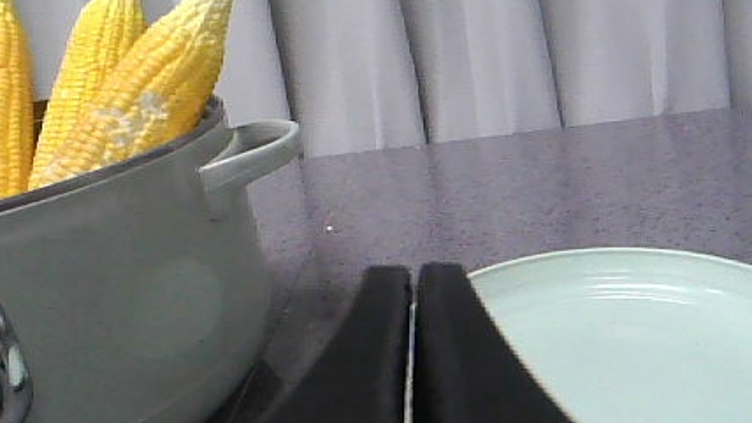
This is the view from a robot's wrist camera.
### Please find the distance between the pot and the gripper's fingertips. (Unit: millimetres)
244 millimeters

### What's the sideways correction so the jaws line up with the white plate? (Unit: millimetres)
right by 126 millimeters

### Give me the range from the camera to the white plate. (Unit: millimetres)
373 millimeters

